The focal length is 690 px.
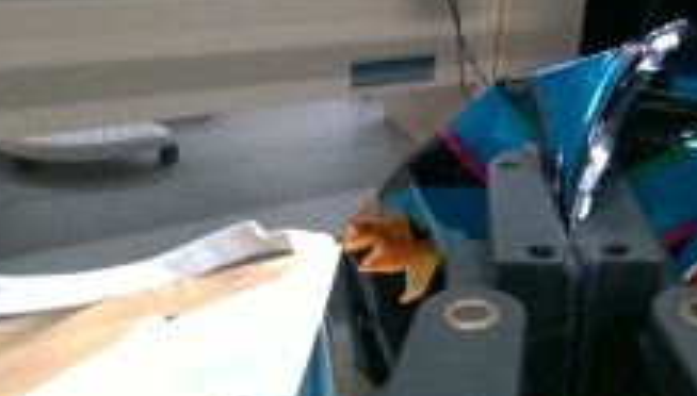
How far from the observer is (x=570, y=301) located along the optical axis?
8.1 centimetres

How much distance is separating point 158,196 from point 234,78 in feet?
1.465

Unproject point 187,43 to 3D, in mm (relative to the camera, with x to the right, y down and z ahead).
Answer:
(-302, -301, 1393)

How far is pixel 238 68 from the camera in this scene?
1451 mm

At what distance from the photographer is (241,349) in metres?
0.378

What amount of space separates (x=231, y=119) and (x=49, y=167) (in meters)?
0.519

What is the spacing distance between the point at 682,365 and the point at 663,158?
5.8 cm

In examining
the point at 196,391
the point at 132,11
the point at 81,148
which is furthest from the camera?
the point at 81,148

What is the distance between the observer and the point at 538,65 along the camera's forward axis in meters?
1.688

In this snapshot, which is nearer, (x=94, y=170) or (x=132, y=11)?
(x=132, y=11)

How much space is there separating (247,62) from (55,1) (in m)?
0.350

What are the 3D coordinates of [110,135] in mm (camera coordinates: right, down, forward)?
(-575, -158, 1834)

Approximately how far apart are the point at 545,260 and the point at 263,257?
1.459 ft

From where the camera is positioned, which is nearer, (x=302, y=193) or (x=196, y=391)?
(x=196, y=391)

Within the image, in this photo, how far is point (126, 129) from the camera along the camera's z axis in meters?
1.879

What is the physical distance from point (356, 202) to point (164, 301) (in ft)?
4.134

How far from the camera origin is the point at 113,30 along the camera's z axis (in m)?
1.337

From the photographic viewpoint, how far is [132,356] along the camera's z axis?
0.359 metres

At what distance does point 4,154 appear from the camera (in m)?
1.929

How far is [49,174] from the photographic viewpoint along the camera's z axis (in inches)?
72.94

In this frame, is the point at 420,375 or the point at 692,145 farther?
the point at 692,145

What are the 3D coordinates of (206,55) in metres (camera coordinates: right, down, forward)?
(-0.271, -0.282, 1.417)

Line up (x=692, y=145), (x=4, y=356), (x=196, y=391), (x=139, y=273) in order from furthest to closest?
(x=139, y=273)
(x=4, y=356)
(x=196, y=391)
(x=692, y=145)
